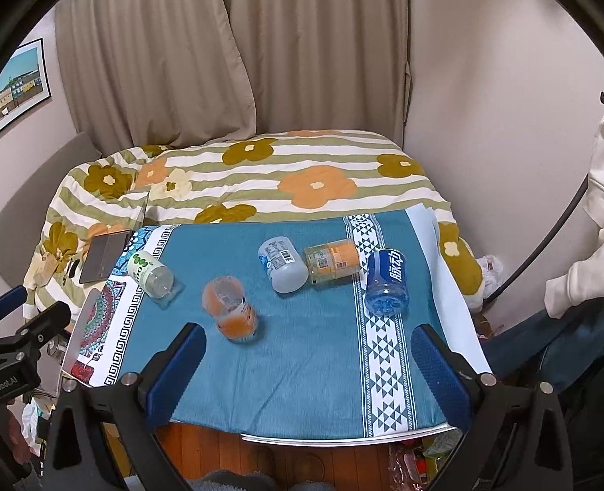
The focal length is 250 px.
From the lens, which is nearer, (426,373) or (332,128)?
(426,373)

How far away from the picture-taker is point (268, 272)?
367 millimetres

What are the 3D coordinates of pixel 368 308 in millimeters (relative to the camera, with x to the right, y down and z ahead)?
(98, 92, 341)

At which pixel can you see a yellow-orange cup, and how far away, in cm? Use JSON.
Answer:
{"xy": [334, 261], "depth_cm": 36.4}

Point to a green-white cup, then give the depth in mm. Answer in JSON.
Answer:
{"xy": [151, 278], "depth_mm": 356}

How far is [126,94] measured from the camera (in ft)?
3.329

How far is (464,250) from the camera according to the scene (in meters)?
0.573

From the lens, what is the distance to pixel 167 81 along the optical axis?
1.057 meters

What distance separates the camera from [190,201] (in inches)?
36.64

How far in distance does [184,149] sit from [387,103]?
1.237 m

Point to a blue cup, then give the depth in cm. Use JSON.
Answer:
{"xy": [386, 282], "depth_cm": 32.2}

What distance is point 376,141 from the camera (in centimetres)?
119.1

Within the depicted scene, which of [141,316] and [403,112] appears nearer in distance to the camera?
[141,316]

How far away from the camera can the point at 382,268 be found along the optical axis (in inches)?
13.40

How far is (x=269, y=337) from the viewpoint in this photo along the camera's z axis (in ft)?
1.109

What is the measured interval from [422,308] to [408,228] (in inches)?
7.43

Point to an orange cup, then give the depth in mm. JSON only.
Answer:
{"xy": [230, 306], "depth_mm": 276}

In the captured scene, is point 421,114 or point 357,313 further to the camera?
point 421,114

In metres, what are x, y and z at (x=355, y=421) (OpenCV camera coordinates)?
(0.067, 0.220, 0.245)

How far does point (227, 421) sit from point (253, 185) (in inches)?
32.90

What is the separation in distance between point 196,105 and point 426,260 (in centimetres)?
144.5

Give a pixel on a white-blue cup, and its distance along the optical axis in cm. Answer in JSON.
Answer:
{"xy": [284, 264], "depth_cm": 35.4}
